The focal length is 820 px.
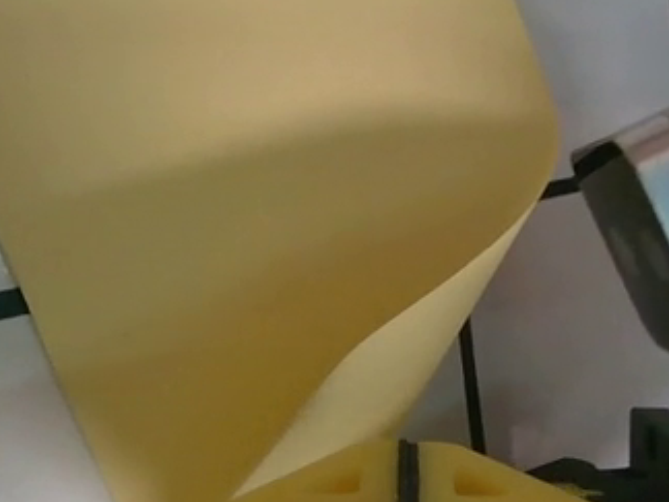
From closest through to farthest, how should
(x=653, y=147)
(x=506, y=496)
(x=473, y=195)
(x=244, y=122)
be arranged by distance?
(x=506, y=496) < (x=653, y=147) < (x=244, y=122) < (x=473, y=195)

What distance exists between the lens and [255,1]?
14.0 cm

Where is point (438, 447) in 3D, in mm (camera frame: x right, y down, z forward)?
(11, 21, 89)

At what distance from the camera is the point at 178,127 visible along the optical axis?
0.435ft

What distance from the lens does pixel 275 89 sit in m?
0.14

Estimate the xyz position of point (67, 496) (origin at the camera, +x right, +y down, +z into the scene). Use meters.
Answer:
(-0.039, 0.035, 0.124)

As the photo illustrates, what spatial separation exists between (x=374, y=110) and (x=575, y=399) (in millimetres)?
90

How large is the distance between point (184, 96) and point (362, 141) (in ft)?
0.12

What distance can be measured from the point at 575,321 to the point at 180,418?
0.10 metres

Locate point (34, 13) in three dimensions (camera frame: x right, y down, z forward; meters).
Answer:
(-0.043, -0.034, 0.119)

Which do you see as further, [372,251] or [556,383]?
[556,383]

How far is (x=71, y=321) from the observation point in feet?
0.41

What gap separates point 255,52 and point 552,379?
10.4 centimetres

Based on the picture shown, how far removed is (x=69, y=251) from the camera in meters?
0.12

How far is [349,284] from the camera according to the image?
15.3 centimetres

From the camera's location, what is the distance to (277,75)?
143 millimetres

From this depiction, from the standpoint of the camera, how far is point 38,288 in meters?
0.12

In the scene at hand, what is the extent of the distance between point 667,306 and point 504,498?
0.07 m

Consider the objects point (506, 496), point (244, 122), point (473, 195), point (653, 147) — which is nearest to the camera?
point (506, 496)

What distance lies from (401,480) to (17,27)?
0.08 m

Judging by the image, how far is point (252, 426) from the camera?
0.14 metres

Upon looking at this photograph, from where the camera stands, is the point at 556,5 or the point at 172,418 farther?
the point at 556,5

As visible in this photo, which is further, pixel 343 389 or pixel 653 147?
pixel 343 389
